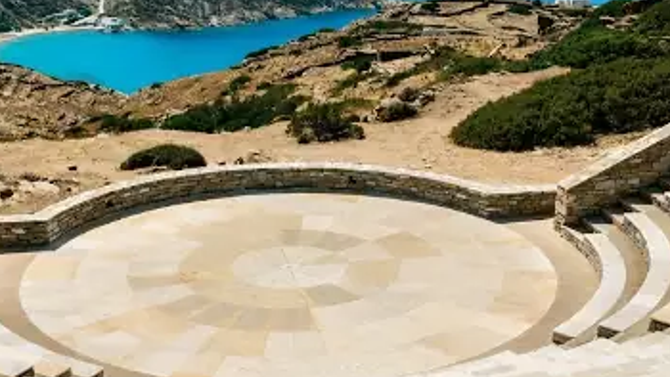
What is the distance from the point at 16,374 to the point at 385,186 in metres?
10.2

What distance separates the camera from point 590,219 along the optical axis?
1481cm

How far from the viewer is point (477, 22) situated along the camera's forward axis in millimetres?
63827

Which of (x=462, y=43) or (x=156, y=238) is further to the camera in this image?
(x=462, y=43)

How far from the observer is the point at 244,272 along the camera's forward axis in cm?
1313

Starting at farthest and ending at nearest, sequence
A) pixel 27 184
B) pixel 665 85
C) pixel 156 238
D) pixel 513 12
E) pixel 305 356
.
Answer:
1. pixel 513 12
2. pixel 665 85
3. pixel 27 184
4. pixel 156 238
5. pixel 305 356

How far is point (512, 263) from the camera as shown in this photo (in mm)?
13439

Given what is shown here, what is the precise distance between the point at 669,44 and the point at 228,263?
78.6 feet

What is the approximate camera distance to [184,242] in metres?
14.5

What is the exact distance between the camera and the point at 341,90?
115ft

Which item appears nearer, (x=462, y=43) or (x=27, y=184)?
(x=27, y=184)

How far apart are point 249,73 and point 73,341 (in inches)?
1595

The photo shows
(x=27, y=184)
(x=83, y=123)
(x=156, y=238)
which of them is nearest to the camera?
(x=156, y=238)

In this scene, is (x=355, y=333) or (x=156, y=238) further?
(x=156, y=238)

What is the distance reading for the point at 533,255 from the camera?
13765 millimetres

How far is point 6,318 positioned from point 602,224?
414 inches

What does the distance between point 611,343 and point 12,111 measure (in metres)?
50.6

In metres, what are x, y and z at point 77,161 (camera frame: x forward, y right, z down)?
(21.81, -7.44, -0.77)

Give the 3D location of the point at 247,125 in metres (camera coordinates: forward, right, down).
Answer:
(31.46, -3.60, -2.59)

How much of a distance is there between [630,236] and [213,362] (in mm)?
7973

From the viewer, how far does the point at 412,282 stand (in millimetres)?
12685

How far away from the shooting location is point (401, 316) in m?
11.5

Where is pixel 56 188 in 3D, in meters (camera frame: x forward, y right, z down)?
(18.50, -6.84, 0.00)
